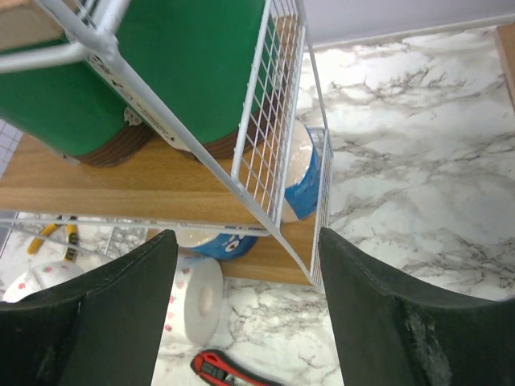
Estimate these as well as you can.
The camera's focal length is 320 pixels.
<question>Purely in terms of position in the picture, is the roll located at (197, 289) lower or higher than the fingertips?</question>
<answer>lower</answer>
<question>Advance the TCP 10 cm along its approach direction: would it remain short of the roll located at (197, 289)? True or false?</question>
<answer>false</answer>
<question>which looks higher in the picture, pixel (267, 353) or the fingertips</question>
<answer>the fingertips</answer>
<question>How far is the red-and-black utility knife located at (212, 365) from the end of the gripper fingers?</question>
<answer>33 cm</answer>
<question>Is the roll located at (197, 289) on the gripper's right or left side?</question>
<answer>left</answer>
